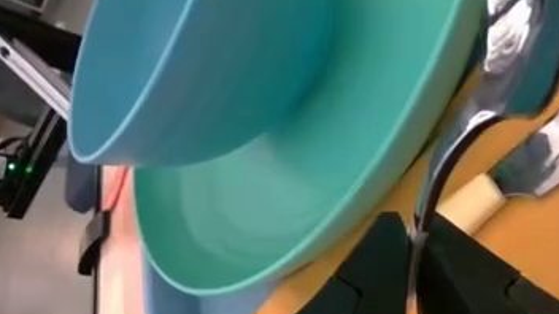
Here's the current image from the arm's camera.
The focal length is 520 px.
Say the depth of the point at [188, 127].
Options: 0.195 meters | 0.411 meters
0.195 meters

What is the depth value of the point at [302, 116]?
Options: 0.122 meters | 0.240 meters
0.240 meters

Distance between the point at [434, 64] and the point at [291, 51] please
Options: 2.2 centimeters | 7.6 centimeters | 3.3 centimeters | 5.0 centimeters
7.6 centimeters

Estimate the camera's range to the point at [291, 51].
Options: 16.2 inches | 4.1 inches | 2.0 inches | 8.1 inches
8.1 inches

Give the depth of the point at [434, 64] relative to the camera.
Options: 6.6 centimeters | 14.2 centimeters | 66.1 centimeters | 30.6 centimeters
14.2 centimeters

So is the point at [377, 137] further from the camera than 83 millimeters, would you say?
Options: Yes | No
Yes

